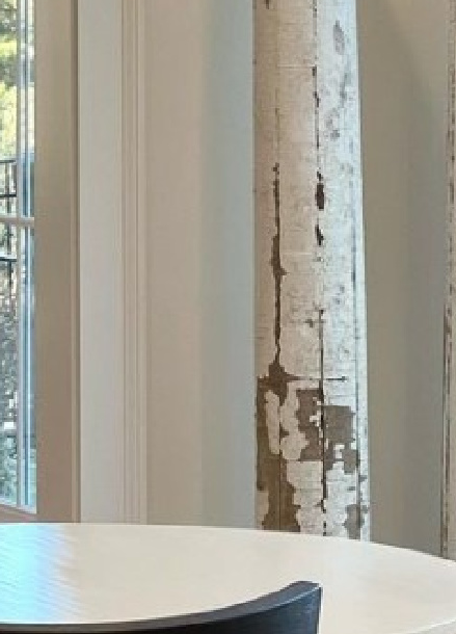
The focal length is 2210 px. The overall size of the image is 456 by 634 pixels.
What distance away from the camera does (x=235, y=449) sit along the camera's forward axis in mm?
3631

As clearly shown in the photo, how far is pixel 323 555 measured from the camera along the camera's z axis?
7.73 ft

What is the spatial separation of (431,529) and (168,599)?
6.02ft

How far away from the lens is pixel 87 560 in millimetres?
2301

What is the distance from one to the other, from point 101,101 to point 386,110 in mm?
557

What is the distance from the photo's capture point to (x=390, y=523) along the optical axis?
3.87 meters

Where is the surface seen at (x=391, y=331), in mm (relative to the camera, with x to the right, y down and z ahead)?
(284, 24, 3842)

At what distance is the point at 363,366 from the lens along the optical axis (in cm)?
339

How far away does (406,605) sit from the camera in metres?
2.14

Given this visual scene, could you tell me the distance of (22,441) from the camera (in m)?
4.87

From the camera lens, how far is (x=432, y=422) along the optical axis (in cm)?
389

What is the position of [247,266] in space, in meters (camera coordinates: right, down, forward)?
(0.03, -0.08, 3.65)

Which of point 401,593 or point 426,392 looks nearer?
point 401,593

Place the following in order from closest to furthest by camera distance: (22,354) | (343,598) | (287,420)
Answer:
(343,598)
(287,420)
(22,354)

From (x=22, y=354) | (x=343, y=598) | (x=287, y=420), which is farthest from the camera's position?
(x=22, y=354)

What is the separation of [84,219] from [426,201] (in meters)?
0.67

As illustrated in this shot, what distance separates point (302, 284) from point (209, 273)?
304 mm

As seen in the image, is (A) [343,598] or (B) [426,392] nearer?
(A) [343,598]

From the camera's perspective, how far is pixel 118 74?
3.52 meters

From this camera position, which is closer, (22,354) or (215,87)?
(215,87)

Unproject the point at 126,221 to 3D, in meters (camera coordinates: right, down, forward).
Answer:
(-0.16, -0.15, 3.54)

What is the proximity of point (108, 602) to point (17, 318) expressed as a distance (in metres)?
2.81

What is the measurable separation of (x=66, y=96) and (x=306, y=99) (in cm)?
42
